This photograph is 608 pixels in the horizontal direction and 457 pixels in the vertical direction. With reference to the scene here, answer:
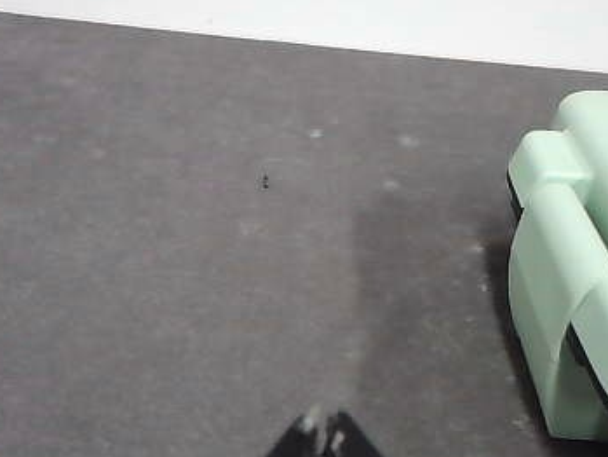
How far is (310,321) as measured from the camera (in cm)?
35.3

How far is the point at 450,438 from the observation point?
297 millimetres

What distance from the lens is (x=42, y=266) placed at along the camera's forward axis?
0.37 m

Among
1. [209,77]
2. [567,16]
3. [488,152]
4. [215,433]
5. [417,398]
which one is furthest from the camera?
[567,16]

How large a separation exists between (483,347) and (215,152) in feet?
0.74

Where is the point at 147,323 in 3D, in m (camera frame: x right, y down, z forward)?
(-0.068, 0.041, 0.343)

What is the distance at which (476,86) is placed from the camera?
65.0 centimetres

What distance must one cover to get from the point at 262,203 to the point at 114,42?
29.5cm

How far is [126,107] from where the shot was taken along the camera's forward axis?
1.796ft

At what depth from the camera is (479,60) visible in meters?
0.71

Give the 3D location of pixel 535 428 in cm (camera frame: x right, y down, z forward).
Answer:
(9.0, 7.8, 30.5)

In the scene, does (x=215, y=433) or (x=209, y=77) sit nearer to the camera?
(x=215, y=433)

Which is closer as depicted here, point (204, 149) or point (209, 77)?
point (204, 149)

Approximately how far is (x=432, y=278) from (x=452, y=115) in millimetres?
227

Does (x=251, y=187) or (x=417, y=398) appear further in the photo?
(x=251, y=187)

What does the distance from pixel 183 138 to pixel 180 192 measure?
0.07 metres

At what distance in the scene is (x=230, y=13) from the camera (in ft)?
2.29

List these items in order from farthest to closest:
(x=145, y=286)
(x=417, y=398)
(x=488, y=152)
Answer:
(x=488, y=152), (x=145, y=286), (x=417, y=398)

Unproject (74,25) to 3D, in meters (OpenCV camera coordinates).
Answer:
(-0.199, -0.176, 0.698)

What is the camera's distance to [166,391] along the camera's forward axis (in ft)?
1.01

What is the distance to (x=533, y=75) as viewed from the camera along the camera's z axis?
26.98 inches

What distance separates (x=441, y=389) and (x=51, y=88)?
1.232 feet

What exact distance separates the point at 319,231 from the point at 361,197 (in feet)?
0.17
